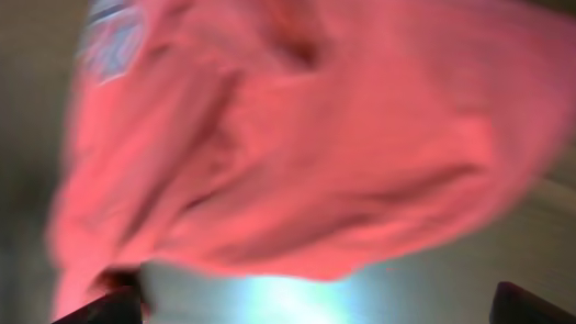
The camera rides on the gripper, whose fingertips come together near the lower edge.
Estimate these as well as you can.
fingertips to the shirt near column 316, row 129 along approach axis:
20 centimeters
